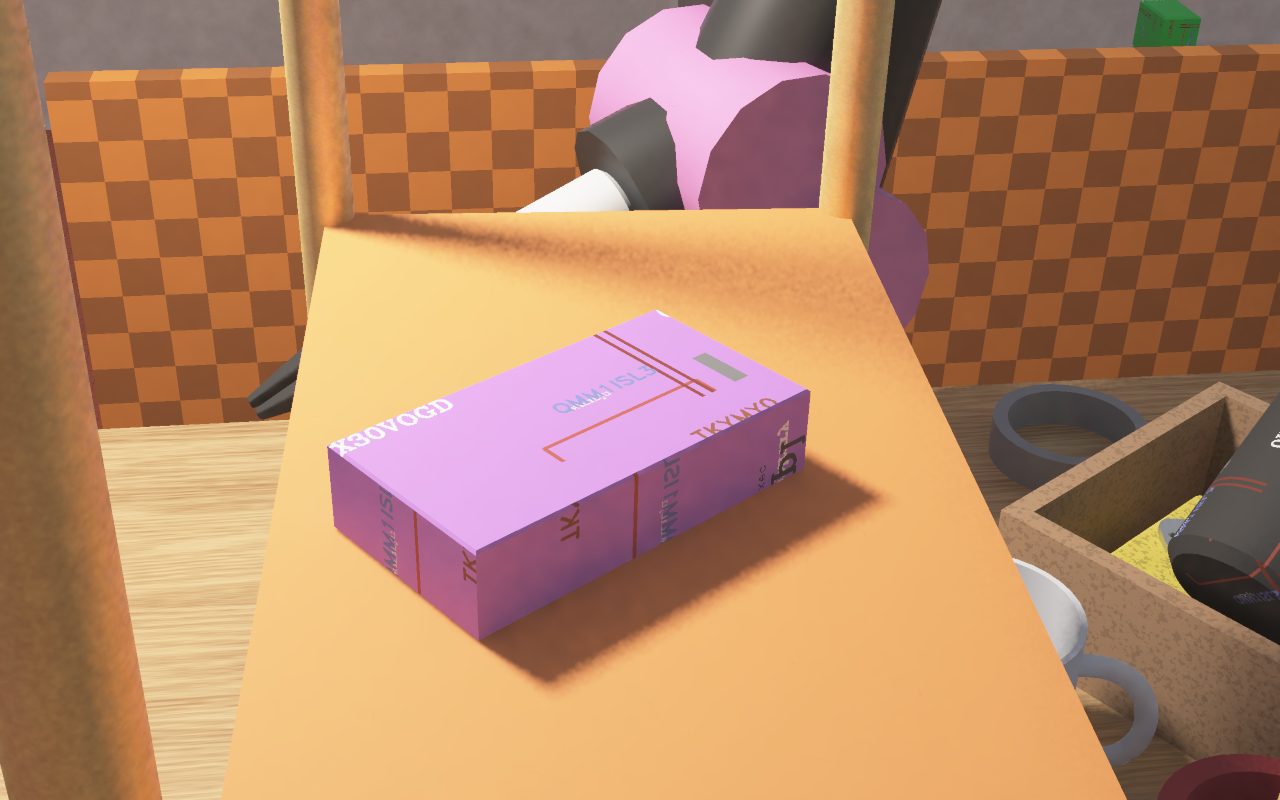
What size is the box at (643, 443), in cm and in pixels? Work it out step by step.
Real size ≈ 12.5 cm
Edges: (371, 555), (793, 382)
Apparent size = √((793 - 371)² + (555 - 382)²) = 456 px
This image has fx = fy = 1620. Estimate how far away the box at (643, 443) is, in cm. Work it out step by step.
Distance from the camera = focal length · real size / apparent size = 1620 · 12.5 / 456 = 44.4 cm
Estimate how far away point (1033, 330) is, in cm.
122.0
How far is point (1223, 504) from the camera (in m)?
0.734
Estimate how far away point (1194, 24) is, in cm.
309.2
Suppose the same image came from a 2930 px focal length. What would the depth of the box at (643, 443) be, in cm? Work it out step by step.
Distance from the camera = focal length · real size / apparent size = 2930 · 12.5 / 456 = 80.3 cm
